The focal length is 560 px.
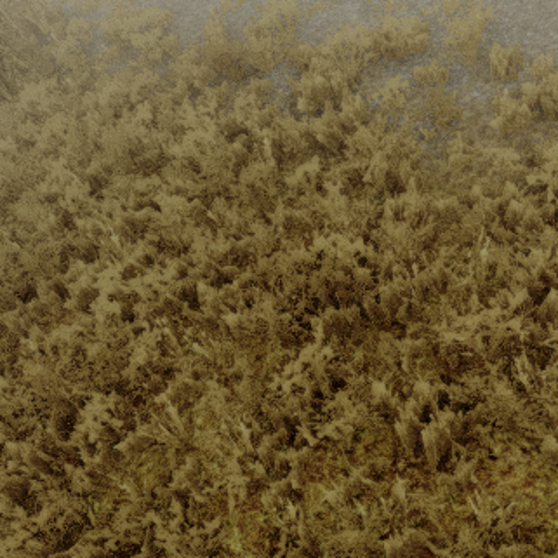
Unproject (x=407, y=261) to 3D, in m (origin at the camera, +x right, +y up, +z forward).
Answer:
(1.12, 0.18, 4.94)

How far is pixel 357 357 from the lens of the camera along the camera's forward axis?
173 inches

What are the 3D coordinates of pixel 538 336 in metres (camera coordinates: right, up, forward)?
(1.88, -0.39, 4.19)

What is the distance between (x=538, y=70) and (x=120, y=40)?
707 cm

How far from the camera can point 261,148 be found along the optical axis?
669 centimetres

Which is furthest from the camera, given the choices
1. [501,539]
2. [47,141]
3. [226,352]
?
[47,141]

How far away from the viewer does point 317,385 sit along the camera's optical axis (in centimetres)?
453

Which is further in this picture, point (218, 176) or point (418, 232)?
point (218, 176)

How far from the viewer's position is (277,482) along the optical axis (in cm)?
401

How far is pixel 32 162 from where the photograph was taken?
26.4 feet

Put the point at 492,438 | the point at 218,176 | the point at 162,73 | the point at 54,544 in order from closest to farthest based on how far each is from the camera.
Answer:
the point at 492,438 < the point at 54,544 < the point at 218,176 < the point at 162,73

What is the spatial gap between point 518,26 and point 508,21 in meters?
0.19

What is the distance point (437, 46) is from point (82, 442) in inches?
230

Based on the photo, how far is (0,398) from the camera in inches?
196

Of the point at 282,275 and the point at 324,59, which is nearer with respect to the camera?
the point at 282,275

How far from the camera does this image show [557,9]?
636 centimetres

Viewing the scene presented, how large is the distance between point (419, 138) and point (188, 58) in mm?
4042

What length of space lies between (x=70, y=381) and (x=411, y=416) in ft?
9.73

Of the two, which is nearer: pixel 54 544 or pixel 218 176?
pixel 54 544

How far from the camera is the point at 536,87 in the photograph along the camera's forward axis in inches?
211

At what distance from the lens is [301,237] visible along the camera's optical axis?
550cm

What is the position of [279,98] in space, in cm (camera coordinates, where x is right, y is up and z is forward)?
(-1, 238, 707)

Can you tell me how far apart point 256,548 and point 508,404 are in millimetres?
1880
